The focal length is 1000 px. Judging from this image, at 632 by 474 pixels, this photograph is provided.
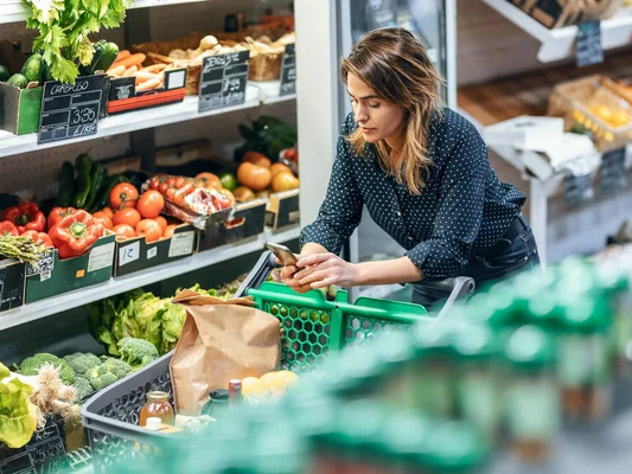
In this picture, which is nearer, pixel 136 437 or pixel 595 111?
pixel 136 437

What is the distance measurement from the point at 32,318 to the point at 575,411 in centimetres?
258

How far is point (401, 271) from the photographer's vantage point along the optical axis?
2.60 meters

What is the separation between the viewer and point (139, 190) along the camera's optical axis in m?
3.99

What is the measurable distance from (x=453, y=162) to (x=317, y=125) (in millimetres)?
1240

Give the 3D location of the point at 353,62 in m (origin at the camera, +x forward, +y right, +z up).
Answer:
(2.57, 0.10, 0.45)

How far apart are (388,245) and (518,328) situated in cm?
302

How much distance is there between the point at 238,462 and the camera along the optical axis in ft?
3.13

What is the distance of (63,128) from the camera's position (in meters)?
3.27

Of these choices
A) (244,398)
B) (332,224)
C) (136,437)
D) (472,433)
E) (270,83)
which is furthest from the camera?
(270,83)

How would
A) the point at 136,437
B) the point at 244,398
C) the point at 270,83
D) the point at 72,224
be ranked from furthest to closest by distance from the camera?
the point at 270,83, the point at 72,224, the point at 244,398, the point at 136,437

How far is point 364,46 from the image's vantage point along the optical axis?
2572 mm

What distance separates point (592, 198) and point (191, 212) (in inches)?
112

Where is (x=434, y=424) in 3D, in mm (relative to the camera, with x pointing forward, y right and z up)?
(997, 119, -188)

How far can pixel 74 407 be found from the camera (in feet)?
10.3

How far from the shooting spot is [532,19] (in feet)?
14.3

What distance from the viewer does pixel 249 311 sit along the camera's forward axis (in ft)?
8.08

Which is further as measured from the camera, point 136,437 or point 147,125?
point 147,125

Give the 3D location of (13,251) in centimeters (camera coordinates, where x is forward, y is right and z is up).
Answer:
(318, -96, -5)

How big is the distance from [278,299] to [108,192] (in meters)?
1.50

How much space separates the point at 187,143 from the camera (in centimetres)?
435

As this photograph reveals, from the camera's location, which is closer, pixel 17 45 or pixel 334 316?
pixel 334 316

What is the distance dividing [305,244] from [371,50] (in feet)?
1.93
